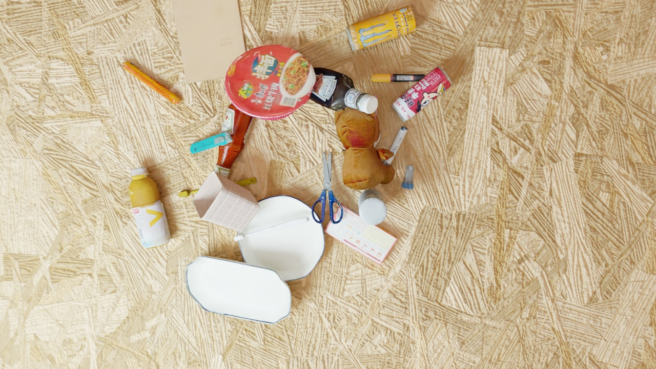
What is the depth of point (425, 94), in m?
1.018
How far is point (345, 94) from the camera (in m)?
0.978
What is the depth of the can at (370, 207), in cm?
103.4
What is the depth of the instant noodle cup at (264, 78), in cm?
102.7
